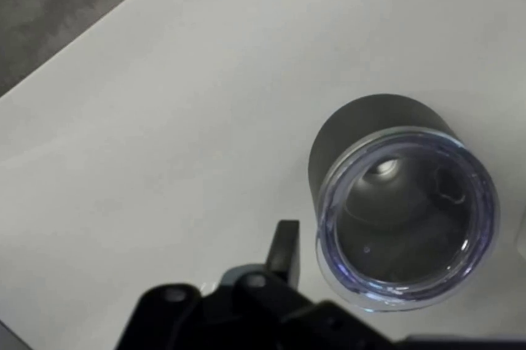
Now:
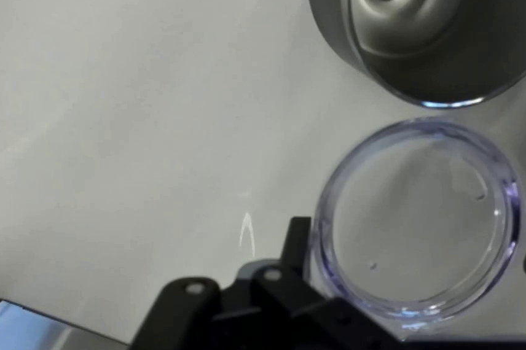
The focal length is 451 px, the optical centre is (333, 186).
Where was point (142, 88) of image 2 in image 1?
[163, 167]
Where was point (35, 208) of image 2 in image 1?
[33, 227]
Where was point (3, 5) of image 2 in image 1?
[85, 75]
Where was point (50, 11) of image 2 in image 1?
[118, 91]
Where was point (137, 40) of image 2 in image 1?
[174, 132]
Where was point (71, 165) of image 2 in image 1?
[79, 205]
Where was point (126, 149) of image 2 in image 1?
[129, 208]
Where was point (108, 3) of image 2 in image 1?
[164, 100]
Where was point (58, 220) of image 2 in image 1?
[47, 243]
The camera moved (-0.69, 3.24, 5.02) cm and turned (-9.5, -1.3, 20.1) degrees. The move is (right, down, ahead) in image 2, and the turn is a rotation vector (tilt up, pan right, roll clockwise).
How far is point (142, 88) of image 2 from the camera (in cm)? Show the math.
Same point in image 1: (163, 167)
Lens distortion: small
Without the rotation = (163, 167) rotated by (9.5, 1.3, -20.1) degrees = (164, 152)
Shift in y = 152 - 88 = 64 px
Pixels from centre = 152 - 186 = -34 px
Depth = (focal length · move down - pixels from centre · move ahead) / shift = (451 · 3.24 - (-34) · 5.02) / 64 = (1461.24 - (-170.68)) / 64 = 1631.92 / 64 = 25.5 cm
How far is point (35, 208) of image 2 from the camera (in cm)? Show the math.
Same point in image 1: (33, 227)
Lens distortion: small
Without the rotation = (33, 227) rotated by (9.5, 1.3, -20.1) degrees = (71, 249)
Shift in y = 249 - 208 = 41 px
Pixels from centre = 249 - 186 = 63 px
Depth = (focal length · move down - pixels from centre · move ahead) / shift = (451 · 3.24 - 63 · 5.02) / 41 = (1461.24 - 316.26) / 41 = 1144.98 / 41 = 27.9 cm
